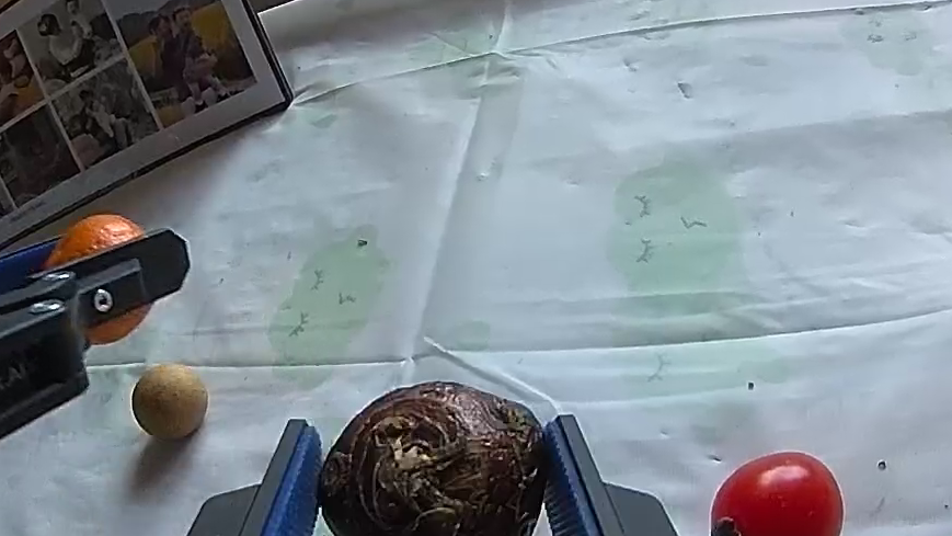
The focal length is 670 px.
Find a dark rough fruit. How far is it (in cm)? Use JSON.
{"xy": [434, 482], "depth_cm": 10.3}
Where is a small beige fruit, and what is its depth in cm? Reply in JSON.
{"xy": [165, 394], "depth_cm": 20.8}
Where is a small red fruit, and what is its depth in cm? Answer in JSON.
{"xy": [780, 508], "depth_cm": 11.3}
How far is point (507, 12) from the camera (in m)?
0.365
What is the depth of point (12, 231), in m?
0.403
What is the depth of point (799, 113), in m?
0.225
